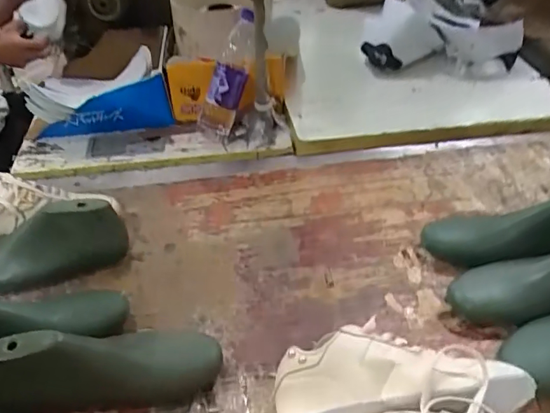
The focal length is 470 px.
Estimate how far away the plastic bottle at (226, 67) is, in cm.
85.2
